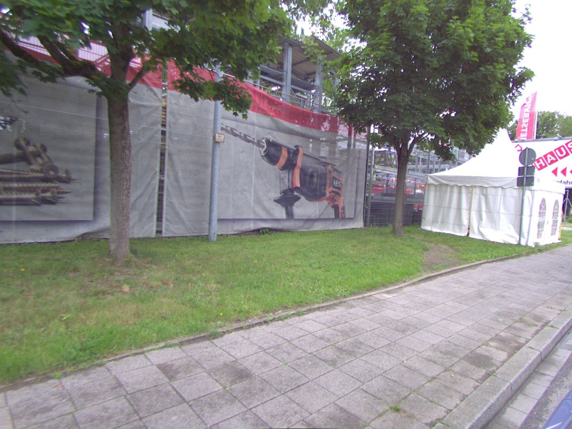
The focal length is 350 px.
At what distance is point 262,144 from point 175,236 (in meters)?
3.48

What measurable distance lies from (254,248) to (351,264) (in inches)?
83.9

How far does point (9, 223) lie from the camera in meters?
6.64

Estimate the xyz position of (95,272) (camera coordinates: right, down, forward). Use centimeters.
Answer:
(-264, 77, 505)

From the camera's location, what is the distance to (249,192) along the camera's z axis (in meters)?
10.1

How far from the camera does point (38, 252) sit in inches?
240

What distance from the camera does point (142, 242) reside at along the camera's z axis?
302 inches

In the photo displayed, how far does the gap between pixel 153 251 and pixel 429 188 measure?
1198 cm

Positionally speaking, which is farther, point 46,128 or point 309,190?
point 309,190

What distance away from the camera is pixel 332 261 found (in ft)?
22.9

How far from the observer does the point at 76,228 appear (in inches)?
287

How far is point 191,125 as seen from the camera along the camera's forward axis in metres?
8.73

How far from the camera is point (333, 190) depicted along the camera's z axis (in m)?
12.4

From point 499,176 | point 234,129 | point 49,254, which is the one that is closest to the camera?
point 49,254

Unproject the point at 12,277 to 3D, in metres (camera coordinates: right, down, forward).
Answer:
(-3.37, 0.75, 4.53)

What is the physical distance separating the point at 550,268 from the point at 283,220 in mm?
6969

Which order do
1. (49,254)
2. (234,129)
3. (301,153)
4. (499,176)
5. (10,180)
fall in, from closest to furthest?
(49,254), (10,180), (234,129), (301,153), (499,176)

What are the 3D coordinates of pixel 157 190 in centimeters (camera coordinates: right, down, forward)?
(-341, -62, 955)

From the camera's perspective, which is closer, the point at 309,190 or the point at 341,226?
the point at 309,190

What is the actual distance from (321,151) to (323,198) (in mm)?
1552

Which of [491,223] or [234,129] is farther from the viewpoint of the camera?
[491,223]

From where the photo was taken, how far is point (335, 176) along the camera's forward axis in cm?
1235

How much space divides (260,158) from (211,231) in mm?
2675
